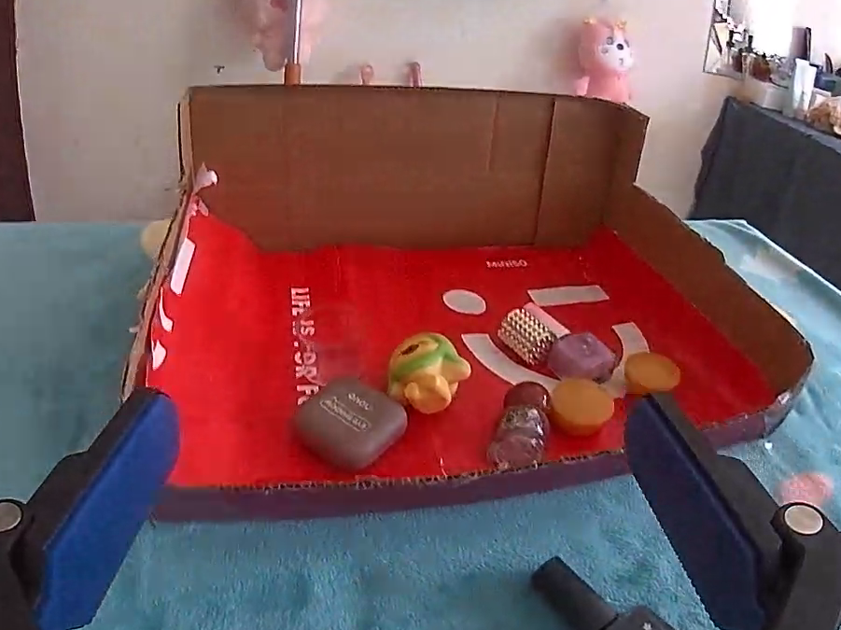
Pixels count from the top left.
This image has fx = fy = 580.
Side to side, the width of the green-and-yellow toy at [427, 370] is about 3.9 centimetres.
As far as I can tell, the green-and-yellow toy at [427, 370] is 29.2 centimetres from the camera.
